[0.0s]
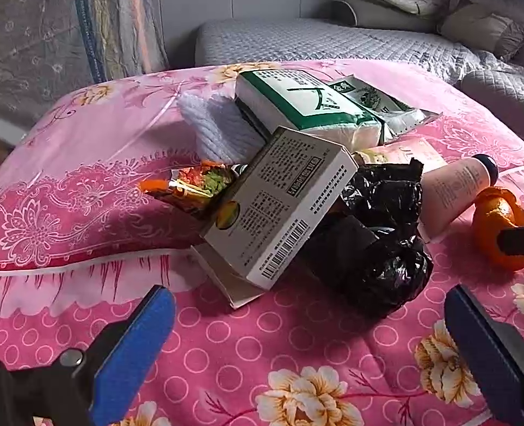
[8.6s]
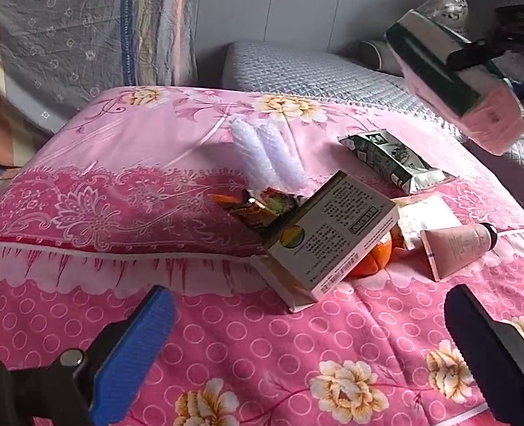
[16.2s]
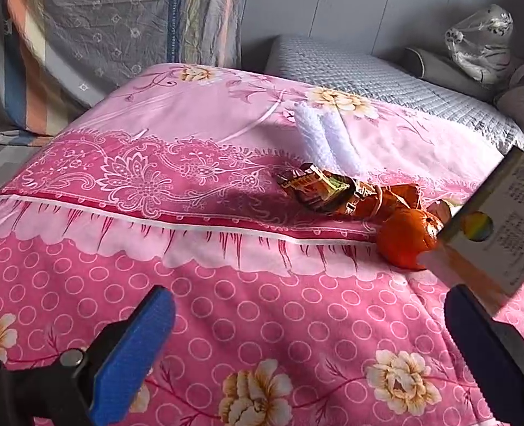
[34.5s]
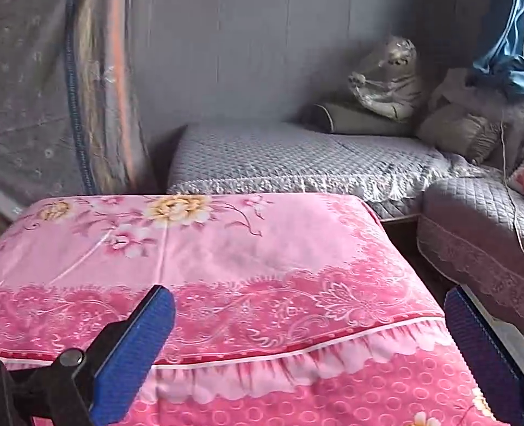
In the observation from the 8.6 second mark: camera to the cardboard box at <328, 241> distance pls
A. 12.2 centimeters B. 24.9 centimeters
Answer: B
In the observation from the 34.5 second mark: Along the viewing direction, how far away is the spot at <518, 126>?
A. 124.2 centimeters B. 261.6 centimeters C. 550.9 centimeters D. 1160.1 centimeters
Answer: A
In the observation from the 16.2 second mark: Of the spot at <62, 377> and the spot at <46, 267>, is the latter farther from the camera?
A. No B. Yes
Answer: B
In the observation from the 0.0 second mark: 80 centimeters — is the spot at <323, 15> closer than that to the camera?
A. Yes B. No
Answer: B
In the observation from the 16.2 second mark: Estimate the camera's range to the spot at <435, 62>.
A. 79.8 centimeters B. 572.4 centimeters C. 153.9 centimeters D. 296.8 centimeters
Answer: C
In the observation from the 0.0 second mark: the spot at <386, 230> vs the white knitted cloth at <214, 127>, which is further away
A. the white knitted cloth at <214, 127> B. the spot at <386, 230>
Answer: A
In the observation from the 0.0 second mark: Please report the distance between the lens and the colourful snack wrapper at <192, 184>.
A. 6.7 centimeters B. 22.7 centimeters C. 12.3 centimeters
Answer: B
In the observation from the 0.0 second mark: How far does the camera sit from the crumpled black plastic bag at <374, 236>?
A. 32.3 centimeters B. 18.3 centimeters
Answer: B
